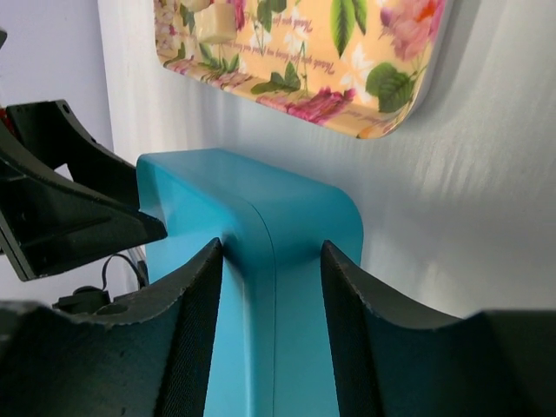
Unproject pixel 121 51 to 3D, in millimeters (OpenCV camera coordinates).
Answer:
(-241, -238, 513)

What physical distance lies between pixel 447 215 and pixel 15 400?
130 millimetres

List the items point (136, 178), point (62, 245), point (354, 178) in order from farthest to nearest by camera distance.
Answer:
point (136, 178) → point (62, 245) → point (354, 178)

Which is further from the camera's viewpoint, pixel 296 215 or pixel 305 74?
pixel 305 74

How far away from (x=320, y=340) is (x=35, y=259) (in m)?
0.174

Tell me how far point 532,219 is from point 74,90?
77.5 centimetres

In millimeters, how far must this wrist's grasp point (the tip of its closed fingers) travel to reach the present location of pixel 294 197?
27

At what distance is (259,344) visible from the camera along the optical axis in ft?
0.477

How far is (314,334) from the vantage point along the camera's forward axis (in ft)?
0.534

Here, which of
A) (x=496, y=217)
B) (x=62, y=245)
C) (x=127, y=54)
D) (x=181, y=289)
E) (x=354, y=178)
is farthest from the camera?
(x=127, y=54)

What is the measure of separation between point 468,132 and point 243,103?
0.522ft

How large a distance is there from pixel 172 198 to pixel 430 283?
148mm

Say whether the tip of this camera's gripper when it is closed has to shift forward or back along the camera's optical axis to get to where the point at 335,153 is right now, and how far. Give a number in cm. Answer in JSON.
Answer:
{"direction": "forward", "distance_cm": 2.2}

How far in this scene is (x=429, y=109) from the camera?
12.6 centimetres

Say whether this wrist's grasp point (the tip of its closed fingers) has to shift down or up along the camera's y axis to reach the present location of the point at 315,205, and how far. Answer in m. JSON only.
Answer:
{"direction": "up", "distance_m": 0.019}

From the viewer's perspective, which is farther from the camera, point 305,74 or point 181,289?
point 305,74

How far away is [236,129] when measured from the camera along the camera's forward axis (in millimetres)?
253

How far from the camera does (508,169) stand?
0.108 meters

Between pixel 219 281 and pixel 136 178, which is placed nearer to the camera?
pixel 219 281

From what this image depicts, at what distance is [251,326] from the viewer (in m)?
0.142

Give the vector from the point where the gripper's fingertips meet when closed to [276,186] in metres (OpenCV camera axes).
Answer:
(0.001, -0.029, 0.025)

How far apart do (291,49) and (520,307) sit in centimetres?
15.5

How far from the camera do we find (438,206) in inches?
5.12

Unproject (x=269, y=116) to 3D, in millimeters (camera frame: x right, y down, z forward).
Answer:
(-6, -57, 214)

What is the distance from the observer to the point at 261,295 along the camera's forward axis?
0.139m

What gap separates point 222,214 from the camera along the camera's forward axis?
0.147 m

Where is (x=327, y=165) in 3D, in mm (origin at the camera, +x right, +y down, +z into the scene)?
(25, -22, 177)
